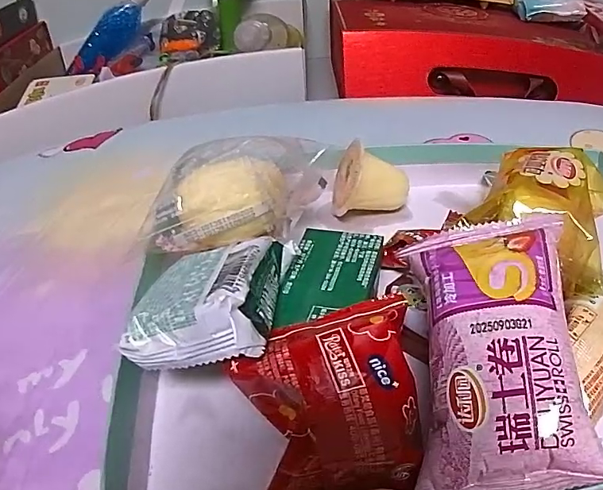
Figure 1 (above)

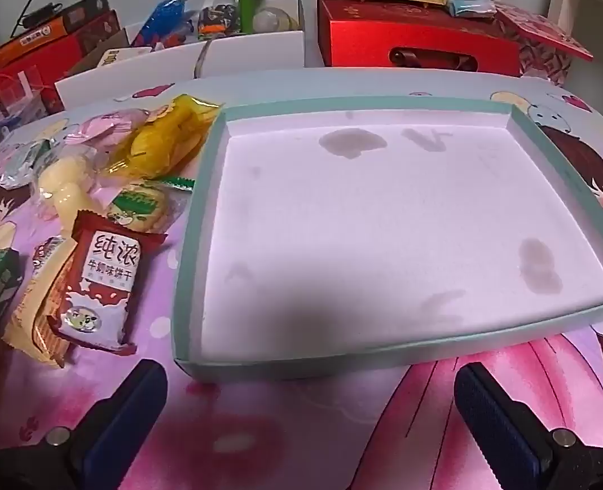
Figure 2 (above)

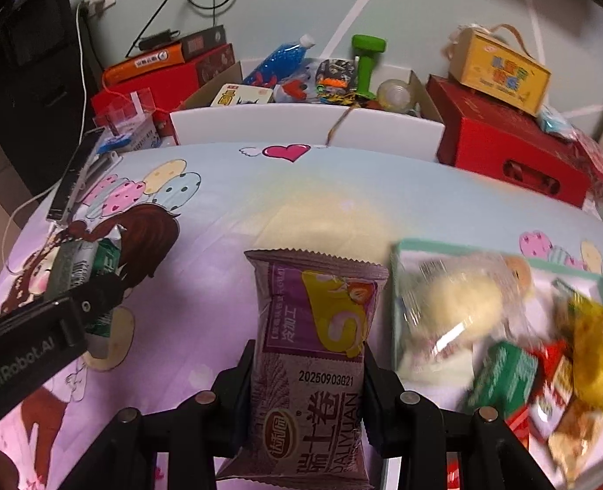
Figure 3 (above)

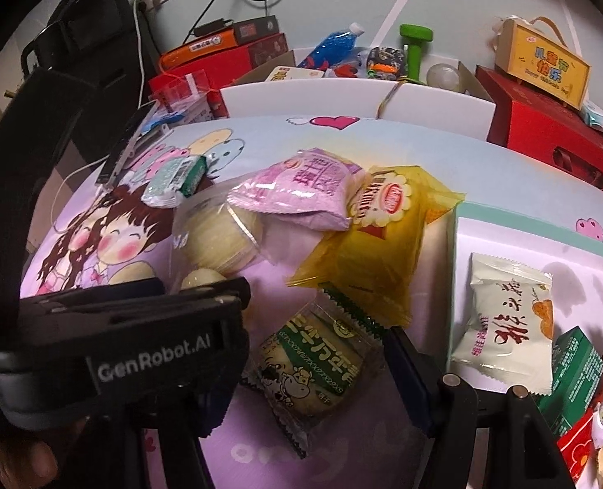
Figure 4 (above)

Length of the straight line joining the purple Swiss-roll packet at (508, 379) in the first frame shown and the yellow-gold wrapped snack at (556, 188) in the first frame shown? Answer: 3.9 inches
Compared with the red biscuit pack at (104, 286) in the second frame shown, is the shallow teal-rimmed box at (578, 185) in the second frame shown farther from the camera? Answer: yes
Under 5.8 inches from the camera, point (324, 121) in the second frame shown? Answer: no
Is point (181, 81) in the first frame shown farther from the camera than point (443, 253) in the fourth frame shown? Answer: yes
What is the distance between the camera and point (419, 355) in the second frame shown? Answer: 6.1 inches
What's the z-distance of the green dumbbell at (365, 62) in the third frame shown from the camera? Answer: 18.5 inches
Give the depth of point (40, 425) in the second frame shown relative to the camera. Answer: 5.6 inches
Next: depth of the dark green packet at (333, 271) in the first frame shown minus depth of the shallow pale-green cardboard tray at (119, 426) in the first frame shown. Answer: 1.7 inches
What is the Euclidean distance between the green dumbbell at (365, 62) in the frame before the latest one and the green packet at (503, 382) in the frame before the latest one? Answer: 23.4 inches
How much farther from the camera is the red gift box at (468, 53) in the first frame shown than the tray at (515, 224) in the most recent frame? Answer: 14.1 inches
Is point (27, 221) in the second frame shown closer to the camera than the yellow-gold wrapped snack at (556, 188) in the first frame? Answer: no
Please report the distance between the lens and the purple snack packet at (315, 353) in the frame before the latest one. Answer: 3.3 inches
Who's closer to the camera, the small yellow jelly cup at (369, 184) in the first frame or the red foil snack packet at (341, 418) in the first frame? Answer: the red foil snack packet
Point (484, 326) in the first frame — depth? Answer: 5.5 inches
